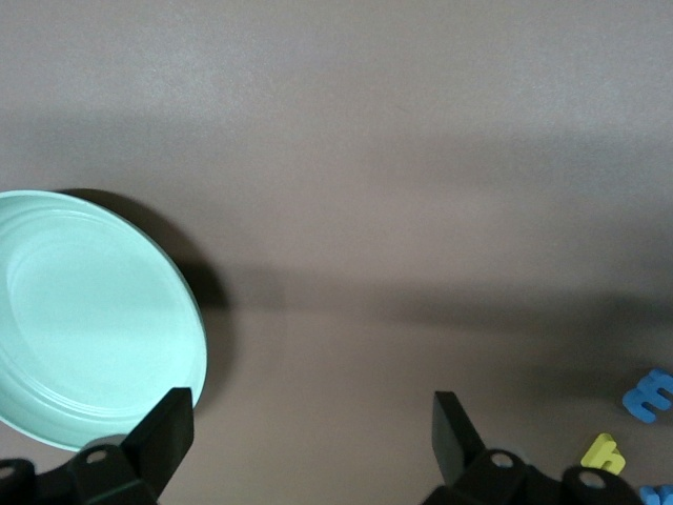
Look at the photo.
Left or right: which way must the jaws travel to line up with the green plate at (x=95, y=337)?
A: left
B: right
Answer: A
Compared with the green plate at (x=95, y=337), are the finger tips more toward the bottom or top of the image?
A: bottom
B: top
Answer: A
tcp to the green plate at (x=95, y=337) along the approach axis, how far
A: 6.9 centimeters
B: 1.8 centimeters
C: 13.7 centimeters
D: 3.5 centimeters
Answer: C
